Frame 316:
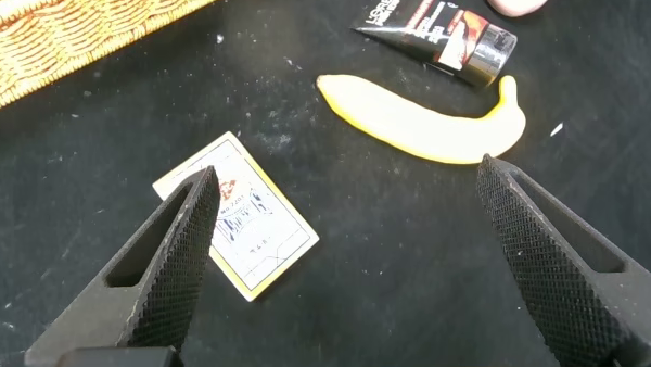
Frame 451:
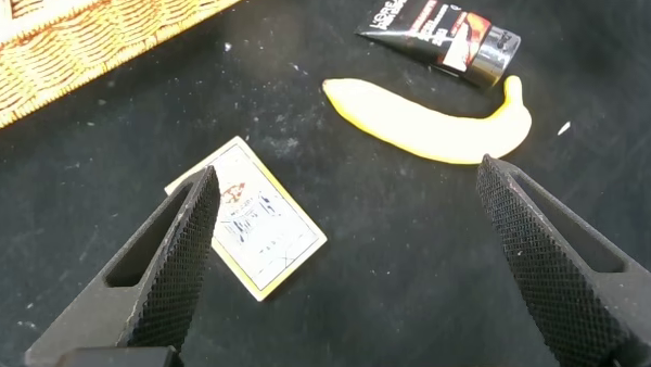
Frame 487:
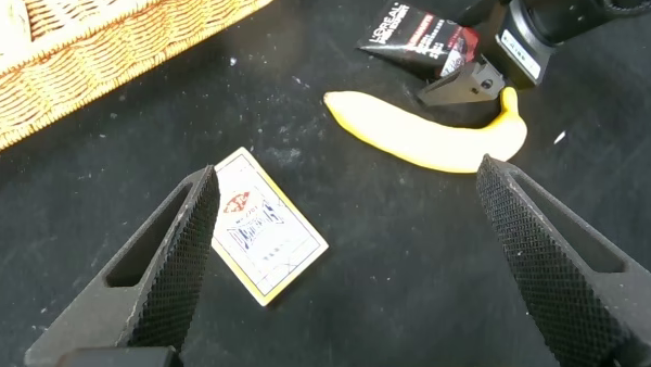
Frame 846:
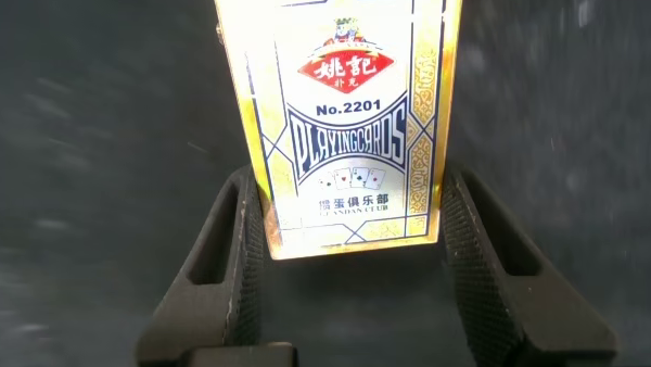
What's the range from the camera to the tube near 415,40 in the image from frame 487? roughly 12.2 in
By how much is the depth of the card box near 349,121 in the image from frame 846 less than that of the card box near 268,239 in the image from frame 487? 5.6 in
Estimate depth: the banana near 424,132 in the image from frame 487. roughly 11.0 in
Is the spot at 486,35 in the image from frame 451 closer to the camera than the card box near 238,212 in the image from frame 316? no
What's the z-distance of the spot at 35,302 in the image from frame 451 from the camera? roughly 8.2 in
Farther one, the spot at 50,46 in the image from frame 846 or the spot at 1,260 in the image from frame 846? the spot at 1,260 in the image from frame 846
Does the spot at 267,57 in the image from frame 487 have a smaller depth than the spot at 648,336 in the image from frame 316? no
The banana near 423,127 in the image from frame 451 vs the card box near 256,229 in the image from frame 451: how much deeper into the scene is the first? roughly 1.5 in
